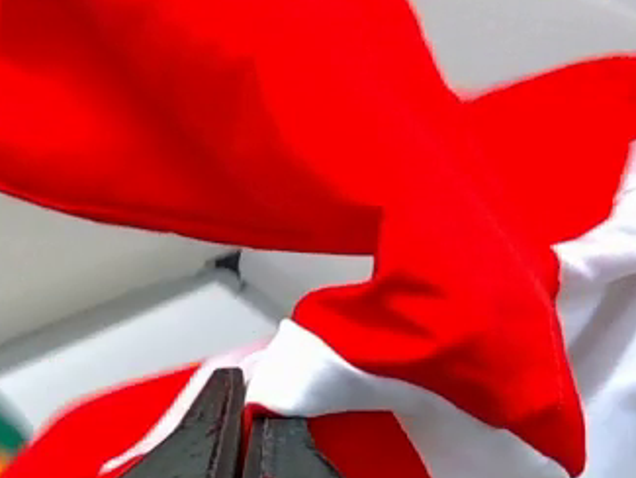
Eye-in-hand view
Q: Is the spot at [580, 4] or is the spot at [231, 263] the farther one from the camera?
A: spot at [231, 263]
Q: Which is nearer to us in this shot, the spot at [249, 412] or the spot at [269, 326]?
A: spot at [249, 412]
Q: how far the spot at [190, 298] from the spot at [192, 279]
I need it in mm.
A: 50
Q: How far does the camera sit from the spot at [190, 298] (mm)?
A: 1111
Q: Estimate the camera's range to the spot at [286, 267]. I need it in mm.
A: 1171
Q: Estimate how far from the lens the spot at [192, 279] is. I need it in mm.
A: 1154
